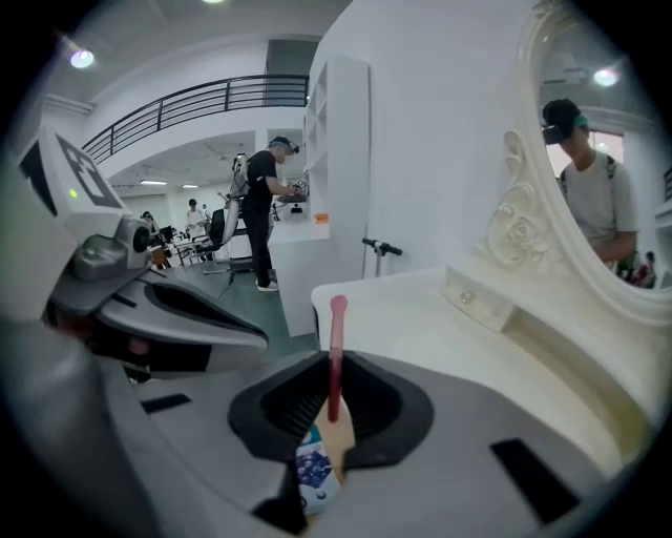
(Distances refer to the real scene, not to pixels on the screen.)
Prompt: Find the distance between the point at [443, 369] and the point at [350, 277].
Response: Around 36.4 in.

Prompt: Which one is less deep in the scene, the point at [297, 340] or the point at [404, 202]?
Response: The nearer one is the point at [404, 202].

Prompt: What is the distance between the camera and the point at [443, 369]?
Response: The depth is 7.2 in.

